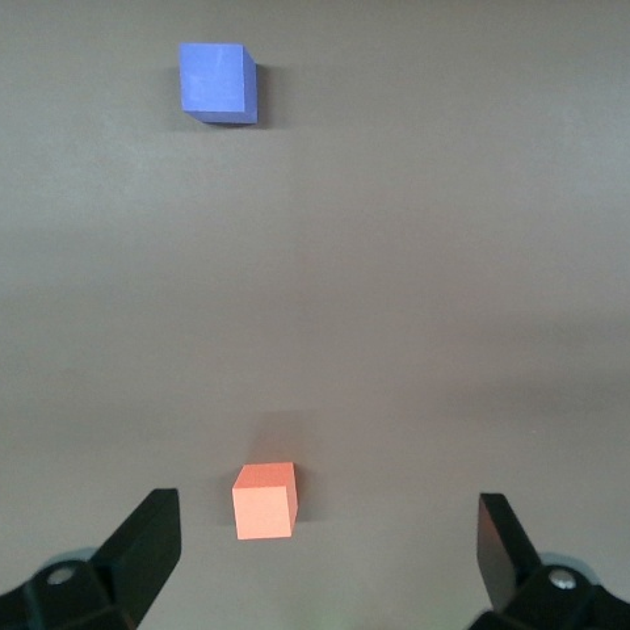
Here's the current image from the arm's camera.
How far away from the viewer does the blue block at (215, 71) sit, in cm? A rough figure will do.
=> From the viewpoint of this photo, the blue block at (215, 71) is 47cm away.
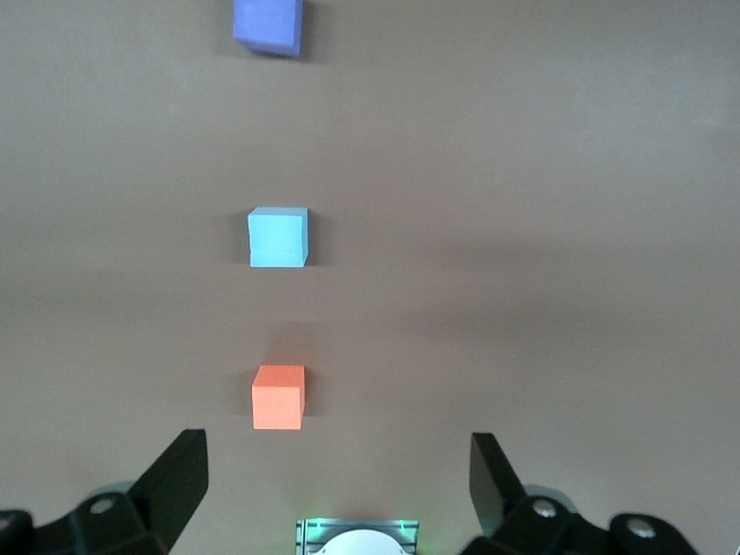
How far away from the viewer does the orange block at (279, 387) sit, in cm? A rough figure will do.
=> From the viewpoint of this photo, the orange block at (279, 387) is 57cm away.
